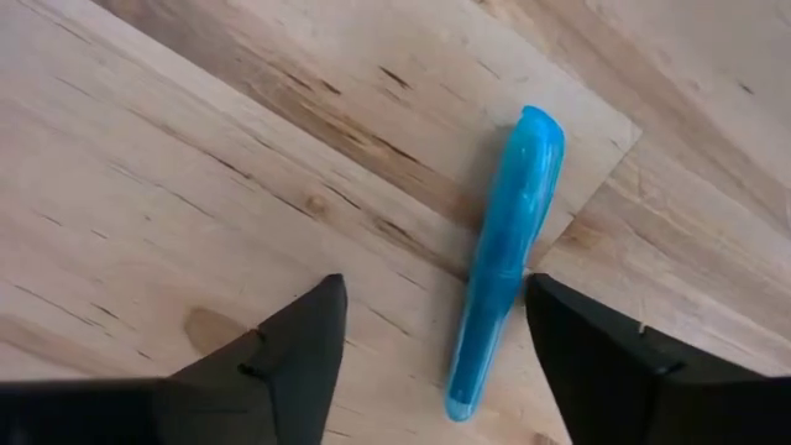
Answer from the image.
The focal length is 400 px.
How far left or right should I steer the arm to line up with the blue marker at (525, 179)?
0.012 metres right
